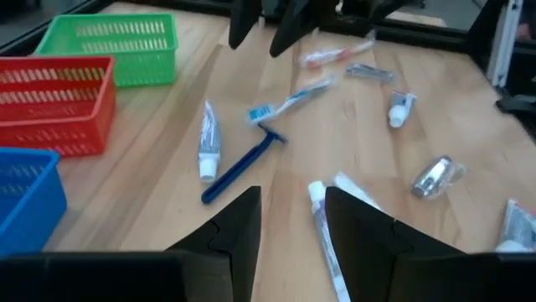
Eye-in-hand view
In the photo, the blue basket @ (x=32, y=194) appears, relative to the white toothpaste tube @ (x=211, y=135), more to the left.
Along the camera's depth axis, the white toothpaste tube relative to the blue basket @ (x=32, y=194) is farther.
